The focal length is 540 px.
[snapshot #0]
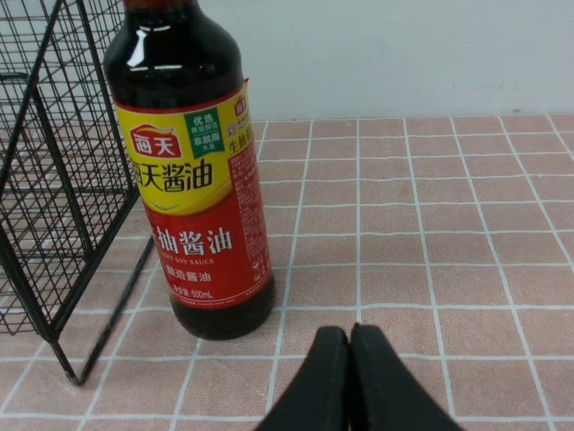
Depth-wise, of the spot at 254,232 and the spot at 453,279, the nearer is the spot at 254,232.
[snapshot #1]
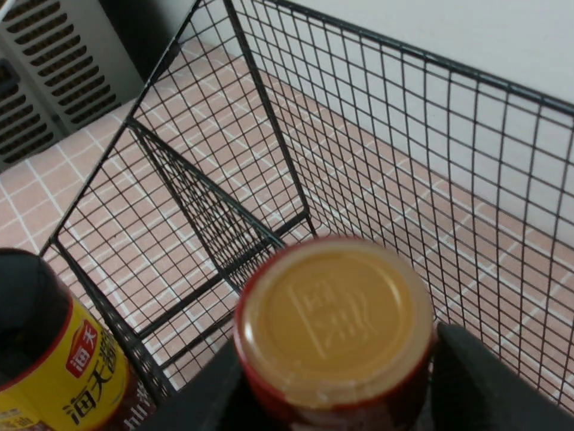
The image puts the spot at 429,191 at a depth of 0.500 m.
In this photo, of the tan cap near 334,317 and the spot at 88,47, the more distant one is the spot at 88,47.
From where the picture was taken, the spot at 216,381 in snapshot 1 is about 0.090 m away.
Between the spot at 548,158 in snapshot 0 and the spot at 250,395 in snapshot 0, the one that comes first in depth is the spot at 250,395 in snapshot 0.
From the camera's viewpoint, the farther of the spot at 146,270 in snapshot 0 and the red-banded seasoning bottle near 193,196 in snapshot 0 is the spot at 146,270 in snapshot 0.
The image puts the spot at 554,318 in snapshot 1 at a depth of 0.380 m.
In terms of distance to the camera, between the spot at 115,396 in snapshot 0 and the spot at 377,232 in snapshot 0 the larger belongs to the spot at 377,232 in snapshot 0.
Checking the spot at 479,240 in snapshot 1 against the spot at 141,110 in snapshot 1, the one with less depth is the spot at 479,240 in snapshot 1.
